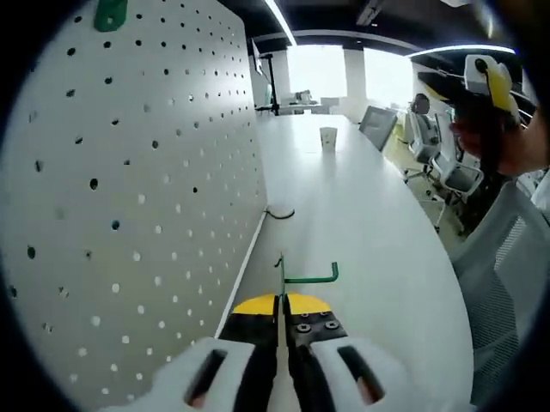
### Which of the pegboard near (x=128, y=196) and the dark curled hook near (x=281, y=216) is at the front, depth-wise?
The pegboard

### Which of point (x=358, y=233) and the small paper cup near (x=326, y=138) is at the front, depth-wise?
Point (x=358, y=233)

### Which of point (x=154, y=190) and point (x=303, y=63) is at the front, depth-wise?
Point (x=154, y=190)

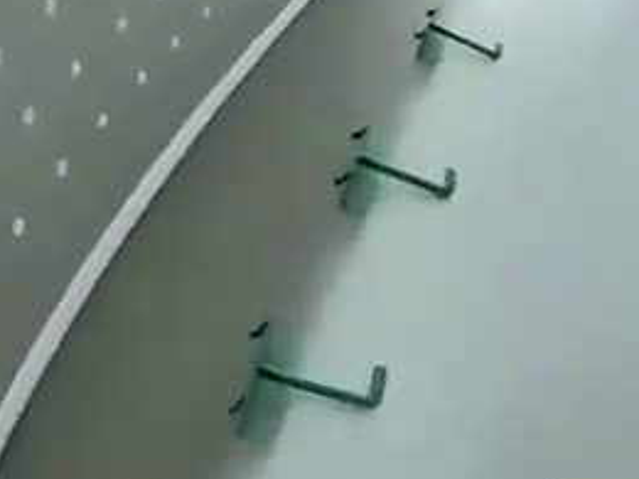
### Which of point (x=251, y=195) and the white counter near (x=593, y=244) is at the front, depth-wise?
The white counter near (x=593, y=244)

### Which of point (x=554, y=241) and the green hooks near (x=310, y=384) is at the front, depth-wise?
The green hooks near (x=310, y=384)

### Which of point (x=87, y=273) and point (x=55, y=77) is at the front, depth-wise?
Point (x=55, y=77)

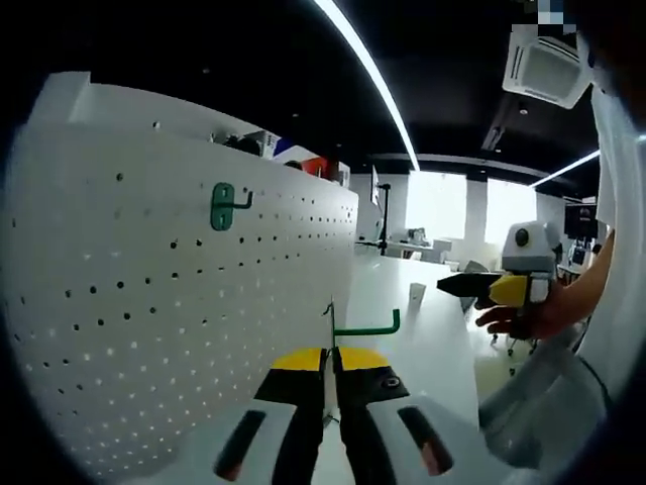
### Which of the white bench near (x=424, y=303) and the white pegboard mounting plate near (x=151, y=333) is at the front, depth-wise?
The white pegboard mounting plate

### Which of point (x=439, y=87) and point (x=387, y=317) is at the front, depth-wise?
Point (x=387, y=317)

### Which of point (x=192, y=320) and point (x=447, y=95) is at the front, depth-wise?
Point (x=192, y=320)

